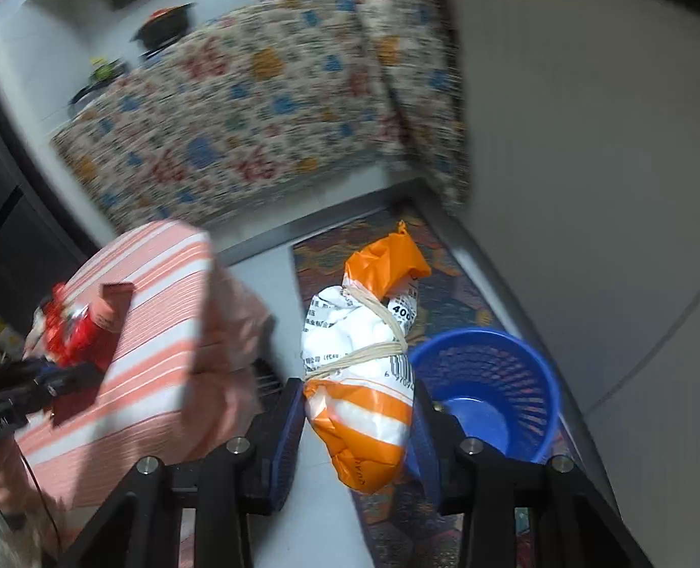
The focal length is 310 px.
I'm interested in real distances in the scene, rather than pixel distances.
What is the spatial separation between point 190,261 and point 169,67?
1.931 feet

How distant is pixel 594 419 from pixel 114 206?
132.6 cm

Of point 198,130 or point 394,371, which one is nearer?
point 394,371

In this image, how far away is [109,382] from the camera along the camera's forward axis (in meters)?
0.290

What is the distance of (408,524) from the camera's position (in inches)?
18.97

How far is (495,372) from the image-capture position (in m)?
0.467

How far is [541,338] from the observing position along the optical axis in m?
0.545

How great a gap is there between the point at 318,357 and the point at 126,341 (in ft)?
1.186

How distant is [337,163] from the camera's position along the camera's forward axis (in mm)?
893

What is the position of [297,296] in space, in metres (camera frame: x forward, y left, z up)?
(0.924, 0.156, -0.038)

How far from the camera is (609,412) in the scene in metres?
0.331

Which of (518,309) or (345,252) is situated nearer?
(518,309)

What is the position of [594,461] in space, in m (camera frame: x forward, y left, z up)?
(0.391, -0.478, -0.340)

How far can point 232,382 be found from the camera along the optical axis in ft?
1.452

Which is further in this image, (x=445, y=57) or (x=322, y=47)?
(x=322, y=47)

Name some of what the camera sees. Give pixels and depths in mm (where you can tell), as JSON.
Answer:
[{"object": "floral sofa", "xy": [238, 121], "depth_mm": 720}, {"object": "blue bin", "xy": [491, 389], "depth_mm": 491}, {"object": "red wrapper", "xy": [76, 328]}]

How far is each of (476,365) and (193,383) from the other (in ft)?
1.400

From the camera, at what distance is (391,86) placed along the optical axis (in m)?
0.640
